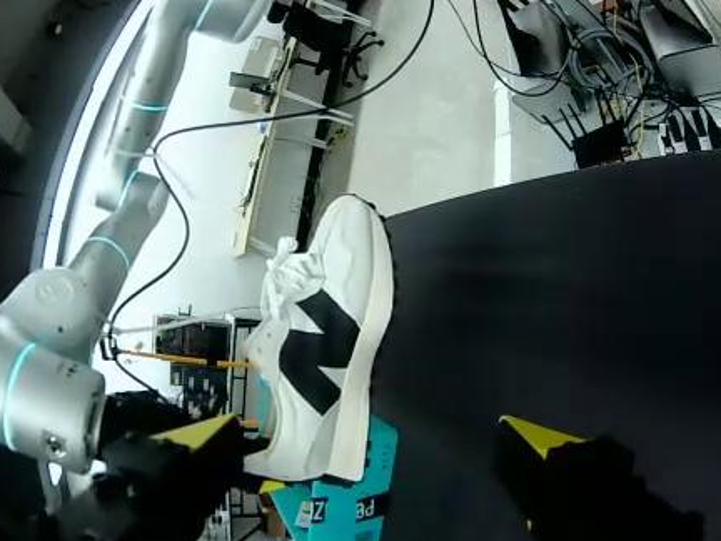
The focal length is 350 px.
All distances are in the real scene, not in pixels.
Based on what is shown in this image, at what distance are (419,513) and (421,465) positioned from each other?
9.2 cm

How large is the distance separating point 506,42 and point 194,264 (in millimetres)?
2996

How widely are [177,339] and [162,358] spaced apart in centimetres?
30.1

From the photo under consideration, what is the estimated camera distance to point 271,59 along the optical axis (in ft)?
11.13

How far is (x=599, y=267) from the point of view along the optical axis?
0.32 meters

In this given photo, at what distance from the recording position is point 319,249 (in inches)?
13.15

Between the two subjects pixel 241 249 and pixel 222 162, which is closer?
pixel 241 249

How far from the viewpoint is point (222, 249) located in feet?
10.34

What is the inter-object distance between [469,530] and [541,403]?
0.745 feet

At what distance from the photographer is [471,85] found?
1.69m

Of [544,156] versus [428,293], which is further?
[544,156]

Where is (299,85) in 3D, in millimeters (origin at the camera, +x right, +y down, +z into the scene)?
(-691, -2120, 3589)

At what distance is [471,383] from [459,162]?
4.909 ft

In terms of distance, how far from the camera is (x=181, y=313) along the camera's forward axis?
2.92m

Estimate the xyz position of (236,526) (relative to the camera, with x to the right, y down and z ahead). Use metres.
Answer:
(-1.355, 2.705, 2.845)

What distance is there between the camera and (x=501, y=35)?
1463mm

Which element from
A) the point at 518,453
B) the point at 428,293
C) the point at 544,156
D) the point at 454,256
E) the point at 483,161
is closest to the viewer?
the point at 518,453

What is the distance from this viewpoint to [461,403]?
0.47 meters

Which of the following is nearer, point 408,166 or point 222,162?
point 408,166

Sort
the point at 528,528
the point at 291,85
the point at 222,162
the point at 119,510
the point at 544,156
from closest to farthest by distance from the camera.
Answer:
the point at 119,510 → the point at 528,528 → the point at 544,156 → the point at 222,162 → the point at 291,85

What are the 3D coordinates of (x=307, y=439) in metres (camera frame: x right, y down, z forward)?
(-0.045, 0.142, 0.270)

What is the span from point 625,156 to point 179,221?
3273mm

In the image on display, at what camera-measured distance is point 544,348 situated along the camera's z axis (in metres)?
0.37
